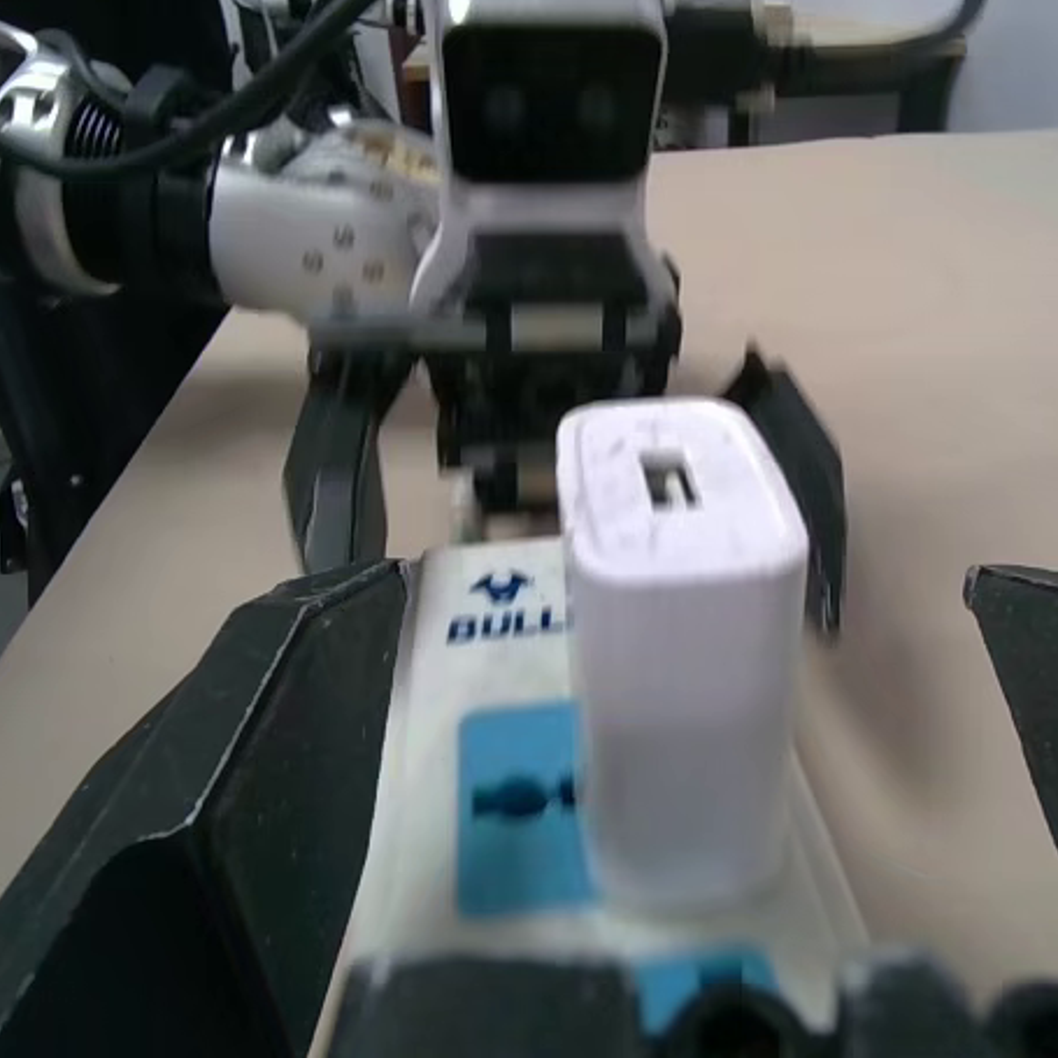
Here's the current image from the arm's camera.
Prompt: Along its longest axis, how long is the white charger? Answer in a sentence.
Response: The longest side of the white charger is approximately 6.5cm.

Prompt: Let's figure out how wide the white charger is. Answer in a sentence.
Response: In reality, the white charger is 2.5cm wide.

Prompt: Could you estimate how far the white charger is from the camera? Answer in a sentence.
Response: Looking through the camera, the white charger is about 10.2cm away.

